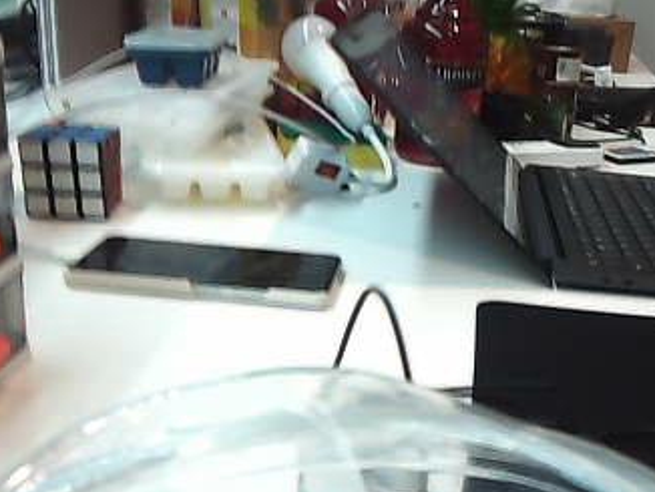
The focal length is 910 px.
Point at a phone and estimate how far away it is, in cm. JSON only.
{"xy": [272, 278], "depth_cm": 57.4}
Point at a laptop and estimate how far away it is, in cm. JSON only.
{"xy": [601, 229], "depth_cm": 71.4}
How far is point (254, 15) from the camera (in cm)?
90.1
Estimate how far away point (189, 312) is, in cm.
54.0
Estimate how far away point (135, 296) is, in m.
0.552
